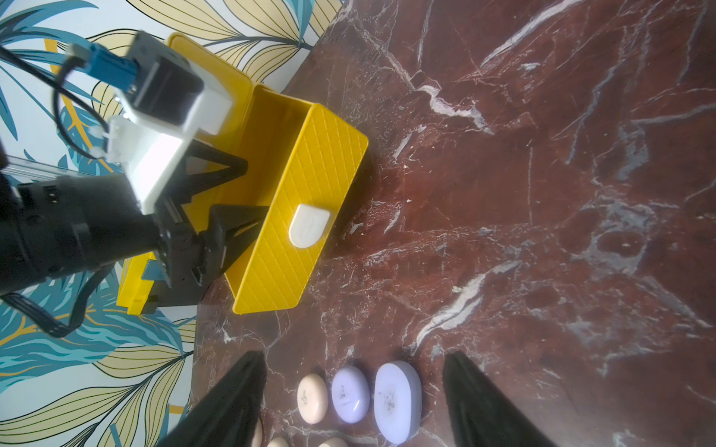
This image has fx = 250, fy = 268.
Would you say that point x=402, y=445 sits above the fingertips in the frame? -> No
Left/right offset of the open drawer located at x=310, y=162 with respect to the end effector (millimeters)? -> Left 36mm
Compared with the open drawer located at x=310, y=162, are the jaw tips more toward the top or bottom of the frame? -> Bottom
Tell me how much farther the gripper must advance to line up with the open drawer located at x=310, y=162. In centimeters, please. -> 14cm
